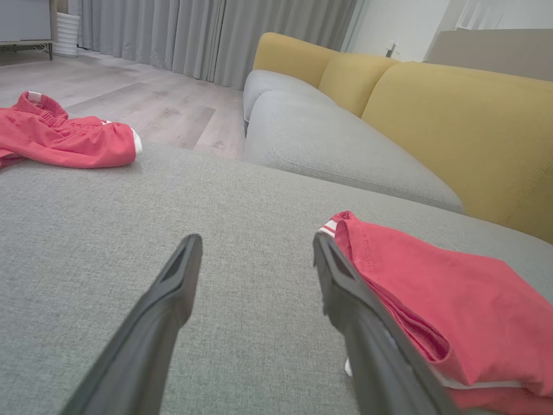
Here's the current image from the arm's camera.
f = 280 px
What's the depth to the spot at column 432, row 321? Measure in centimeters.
19.2 cm from the camera.
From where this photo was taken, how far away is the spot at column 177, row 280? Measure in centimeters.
7.8 cm from the camera.
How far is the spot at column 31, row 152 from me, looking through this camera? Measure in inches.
It's about 10.7 in away.
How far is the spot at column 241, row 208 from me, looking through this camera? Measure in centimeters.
Estimated at 30.5 cm.
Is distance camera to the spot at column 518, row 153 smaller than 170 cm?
Yes
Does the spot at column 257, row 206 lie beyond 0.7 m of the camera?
No
